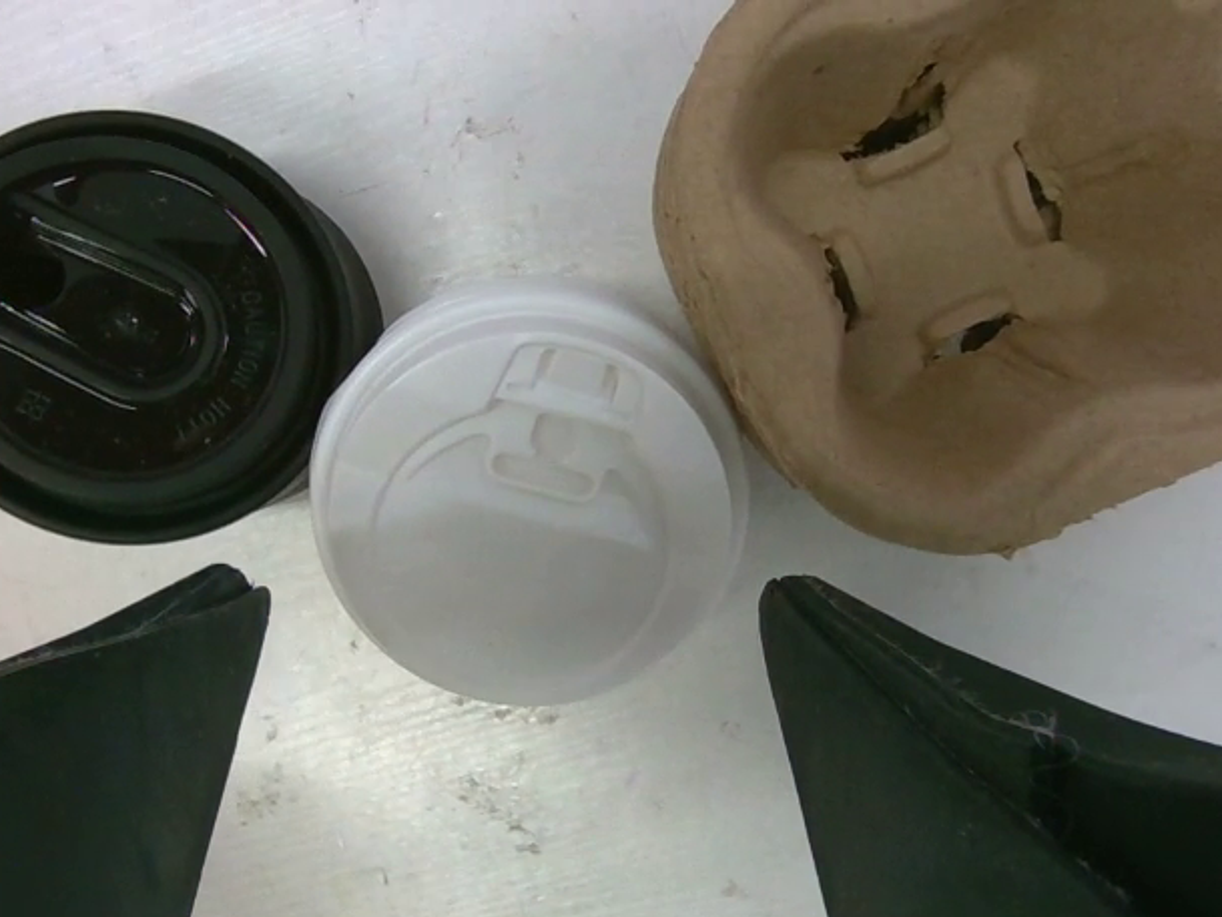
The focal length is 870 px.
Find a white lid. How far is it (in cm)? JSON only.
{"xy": [534, 490], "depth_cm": 16.9}
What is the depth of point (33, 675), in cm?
9.3
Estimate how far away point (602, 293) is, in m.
0.163
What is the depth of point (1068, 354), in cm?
16.8
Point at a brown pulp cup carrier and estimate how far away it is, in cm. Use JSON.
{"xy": [1018, 209], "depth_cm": 17.8}
